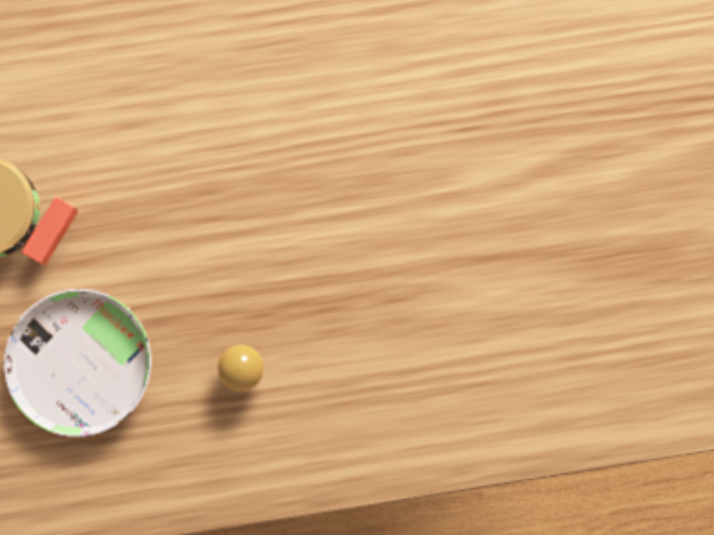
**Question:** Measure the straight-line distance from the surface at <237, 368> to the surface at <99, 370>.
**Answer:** 12.5 cm

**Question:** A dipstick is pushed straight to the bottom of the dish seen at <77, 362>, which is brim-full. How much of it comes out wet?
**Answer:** 1.6 cm

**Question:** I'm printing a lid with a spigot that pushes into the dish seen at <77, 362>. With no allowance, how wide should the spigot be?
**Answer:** 12.2 cm

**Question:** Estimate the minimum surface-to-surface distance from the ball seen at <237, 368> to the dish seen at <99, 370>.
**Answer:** 5.7 cm

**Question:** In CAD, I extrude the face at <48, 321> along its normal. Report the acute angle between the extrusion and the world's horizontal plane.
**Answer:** 89°

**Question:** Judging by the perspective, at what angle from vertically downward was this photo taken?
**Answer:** 7°

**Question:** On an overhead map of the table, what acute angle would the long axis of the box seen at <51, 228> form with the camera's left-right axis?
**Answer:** 60°

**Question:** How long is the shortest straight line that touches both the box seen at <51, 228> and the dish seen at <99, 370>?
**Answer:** 2.8 cm

